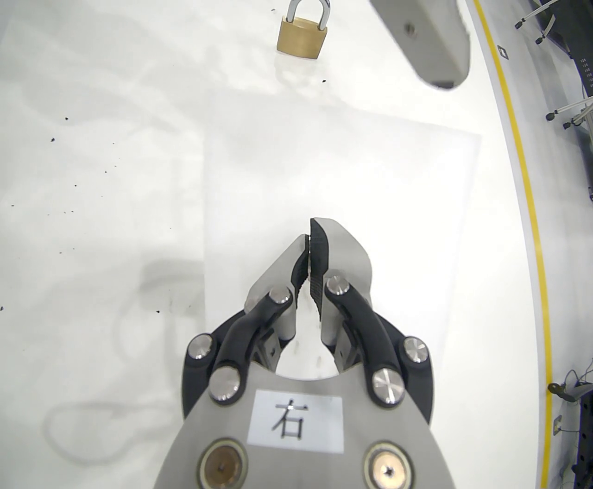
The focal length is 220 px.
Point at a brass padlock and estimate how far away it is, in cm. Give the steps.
Position in the image: (301, 38)
Opposite edges: (281, 22), (327, 31)
Size in the image = √((327 - 281)² + (31 - 22)²) = 47 px
True size ≈ 4.8 cm
Distance from the camera = focal length · true size / size in the image = 220 · 4.8 / 47 = 22.5 cm
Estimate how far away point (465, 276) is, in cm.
25.0
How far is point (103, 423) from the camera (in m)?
0.140
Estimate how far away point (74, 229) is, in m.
0.158
